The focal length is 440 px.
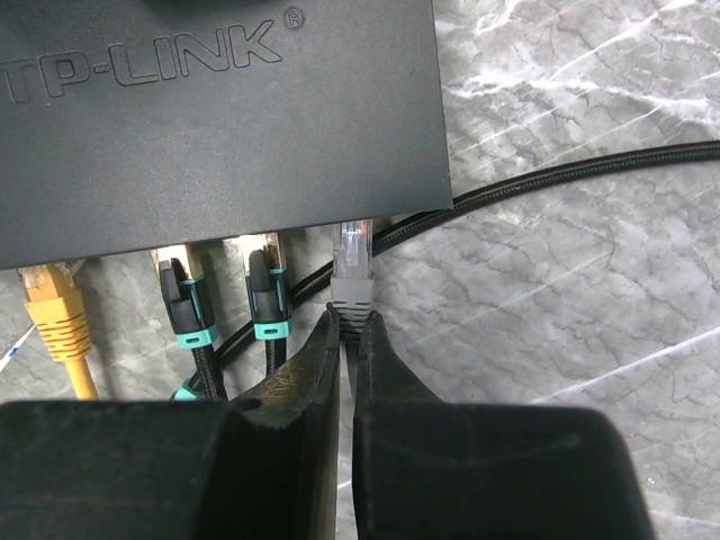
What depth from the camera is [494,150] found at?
0.469ft

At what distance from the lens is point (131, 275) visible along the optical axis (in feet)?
0.50

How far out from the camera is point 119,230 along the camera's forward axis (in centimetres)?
12.5

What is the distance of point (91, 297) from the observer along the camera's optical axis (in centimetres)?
15.6

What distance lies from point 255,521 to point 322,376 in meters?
0.04

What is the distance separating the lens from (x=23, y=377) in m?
0.16

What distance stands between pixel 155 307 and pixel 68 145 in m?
0.06

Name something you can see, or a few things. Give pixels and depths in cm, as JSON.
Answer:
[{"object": "switch", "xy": [225, 135], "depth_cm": 11.9}, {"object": "yellow plug", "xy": [56, 311], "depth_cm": 14.1}]

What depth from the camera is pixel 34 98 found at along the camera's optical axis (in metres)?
0.12

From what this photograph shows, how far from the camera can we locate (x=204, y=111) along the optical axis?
117 mm

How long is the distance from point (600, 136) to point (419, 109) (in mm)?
66

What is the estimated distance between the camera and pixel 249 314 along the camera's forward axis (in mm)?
154

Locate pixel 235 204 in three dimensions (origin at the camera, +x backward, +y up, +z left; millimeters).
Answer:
(-123, 18, 37)

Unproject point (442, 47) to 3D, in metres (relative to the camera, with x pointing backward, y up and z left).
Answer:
(-0.137, 0.068, -0.023)

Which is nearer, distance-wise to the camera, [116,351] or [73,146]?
[73,146]

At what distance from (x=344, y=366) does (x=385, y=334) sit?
0.056 ft

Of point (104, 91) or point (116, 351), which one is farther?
point (116, 351)

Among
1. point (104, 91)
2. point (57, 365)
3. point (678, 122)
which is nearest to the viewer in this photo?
point (104, 91)
